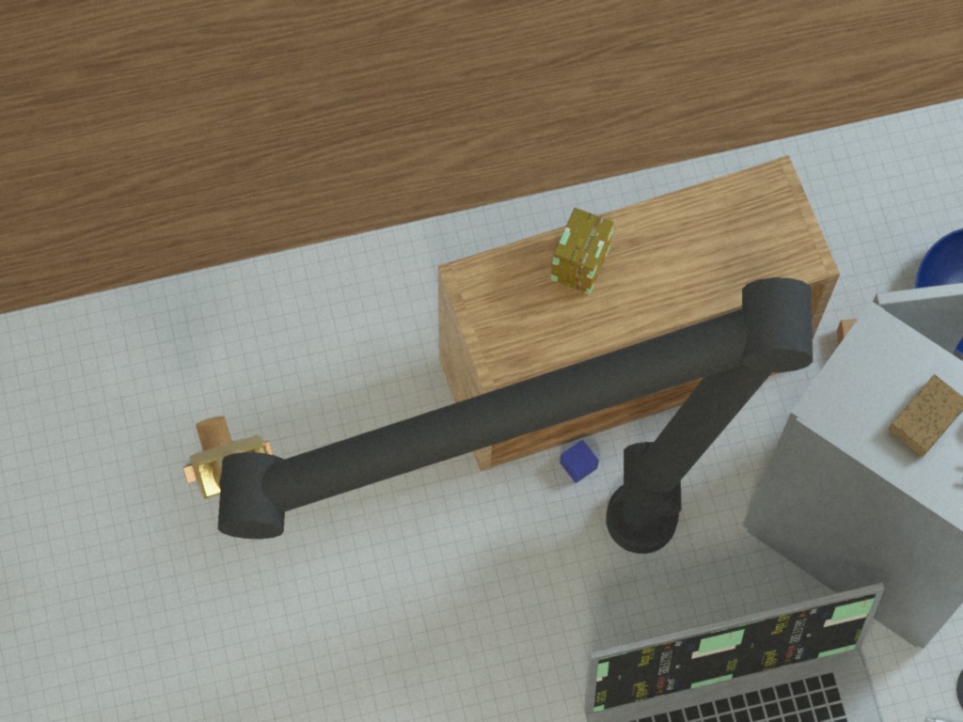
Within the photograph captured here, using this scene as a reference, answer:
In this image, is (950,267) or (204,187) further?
(204,187)

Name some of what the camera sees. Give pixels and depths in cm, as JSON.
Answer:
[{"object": "cube", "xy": [578, 461], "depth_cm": 286.3}]

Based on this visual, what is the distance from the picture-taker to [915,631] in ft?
9.101

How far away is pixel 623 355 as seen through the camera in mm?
2248

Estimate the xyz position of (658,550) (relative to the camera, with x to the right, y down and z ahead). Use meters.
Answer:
(0.219, 0.235, 2.860)

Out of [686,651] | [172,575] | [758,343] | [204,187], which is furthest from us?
[204,187]

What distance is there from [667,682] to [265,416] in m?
0.608

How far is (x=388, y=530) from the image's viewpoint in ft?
9.400

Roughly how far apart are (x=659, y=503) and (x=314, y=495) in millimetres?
509

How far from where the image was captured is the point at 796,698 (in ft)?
9.140

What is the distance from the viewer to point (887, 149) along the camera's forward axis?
10.011 feet

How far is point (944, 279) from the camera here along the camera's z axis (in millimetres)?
2980

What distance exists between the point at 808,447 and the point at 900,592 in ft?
0.970

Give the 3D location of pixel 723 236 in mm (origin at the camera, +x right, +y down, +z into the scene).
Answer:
(280, -144, 2669)

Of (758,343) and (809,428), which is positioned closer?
(758,343)

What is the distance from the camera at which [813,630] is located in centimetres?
269.4

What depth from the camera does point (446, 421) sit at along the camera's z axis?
2289 mm

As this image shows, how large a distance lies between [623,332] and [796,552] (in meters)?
0.394
